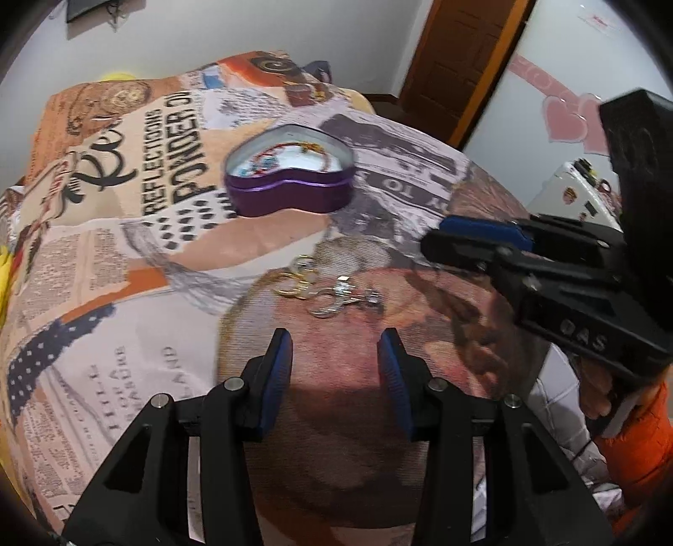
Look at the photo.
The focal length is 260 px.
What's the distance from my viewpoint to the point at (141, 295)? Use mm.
109 millimeters
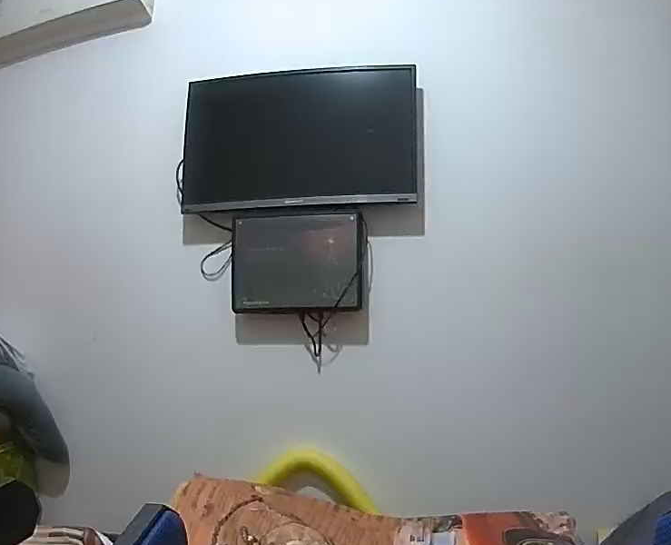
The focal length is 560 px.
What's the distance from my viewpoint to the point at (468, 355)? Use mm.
1627 millimeters
